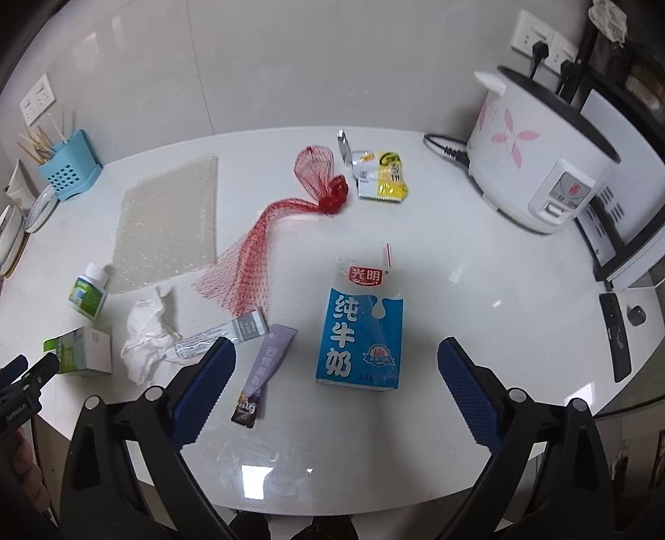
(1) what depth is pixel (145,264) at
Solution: 26 centimeters
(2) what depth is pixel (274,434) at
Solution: 19 centimeters
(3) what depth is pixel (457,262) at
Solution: 29 centimeters
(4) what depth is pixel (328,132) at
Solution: 40 centimeters
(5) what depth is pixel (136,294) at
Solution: 24 centimeters
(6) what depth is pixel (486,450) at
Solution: 18 centimeters
